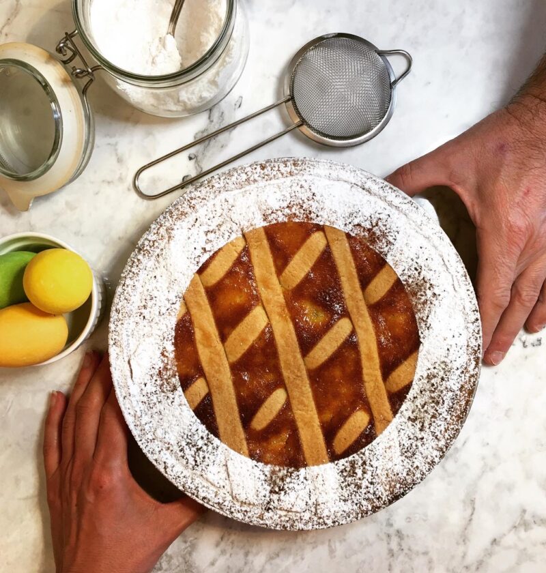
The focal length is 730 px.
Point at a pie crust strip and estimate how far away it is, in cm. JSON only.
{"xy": [286, 349], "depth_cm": 54.5}
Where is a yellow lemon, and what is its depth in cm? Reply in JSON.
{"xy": [57, 281], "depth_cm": 51.9}
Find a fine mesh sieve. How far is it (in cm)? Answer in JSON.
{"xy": [321, 99], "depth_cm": 60.2}
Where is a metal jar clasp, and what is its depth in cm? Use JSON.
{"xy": [72, 55], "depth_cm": 56.1}
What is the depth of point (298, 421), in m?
0.543
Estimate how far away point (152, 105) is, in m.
0.564
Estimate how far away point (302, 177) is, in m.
0.550
